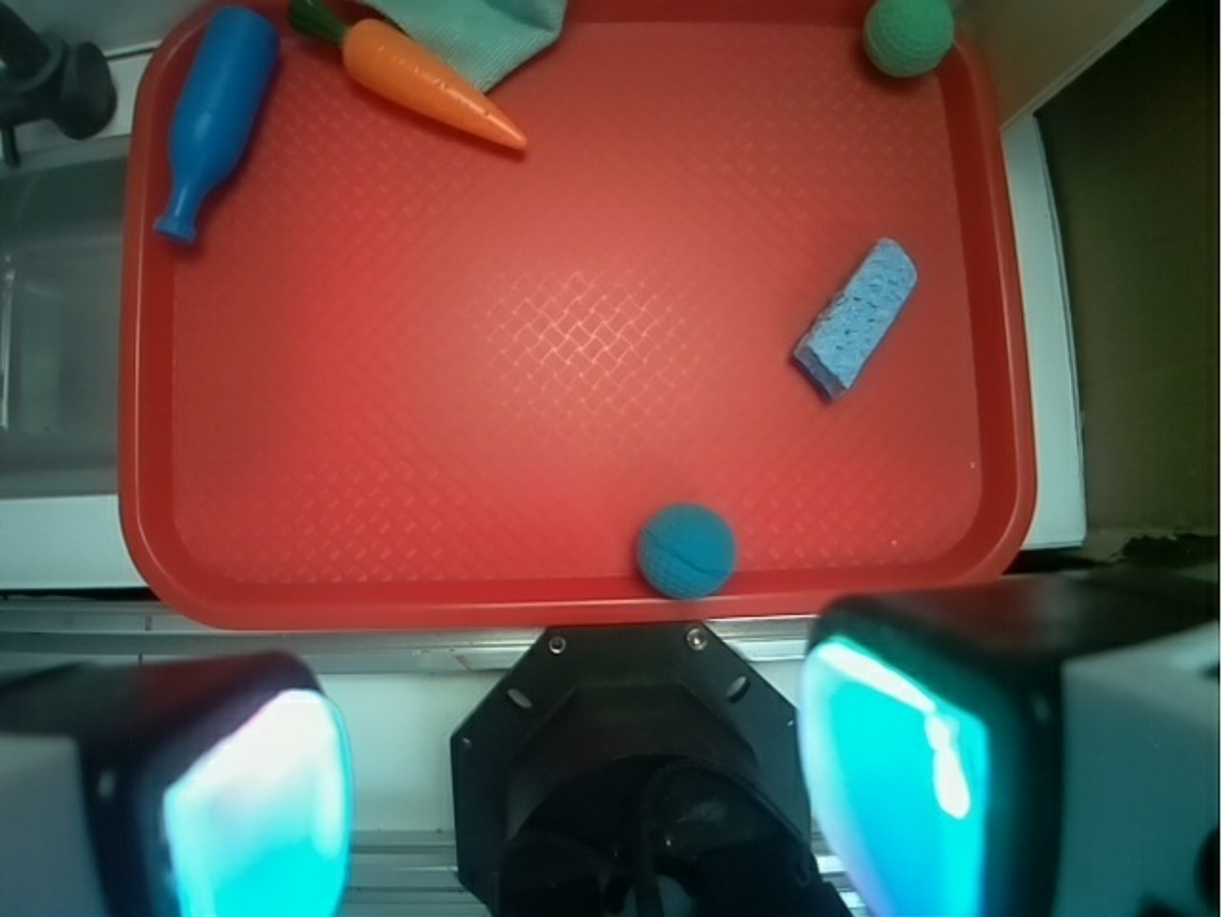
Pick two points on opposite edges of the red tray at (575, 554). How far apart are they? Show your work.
Physical size: about 40.8 cm
Opposite edges: (123, 315), (1020, 315)
Size in the image = 1020 - 123 = 897 px
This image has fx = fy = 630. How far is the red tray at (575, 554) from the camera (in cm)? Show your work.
Depth = focal length * physical size / size in the image = 630 * 40.8 / 897 = 28.7 cm
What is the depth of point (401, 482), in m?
0.281
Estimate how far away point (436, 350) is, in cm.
28.5
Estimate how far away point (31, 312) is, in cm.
28.8
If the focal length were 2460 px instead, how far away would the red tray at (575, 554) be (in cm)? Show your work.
Depth = focal length * physical size / size in the image = 2460 * 40.8 / 897 = 111.9 cm
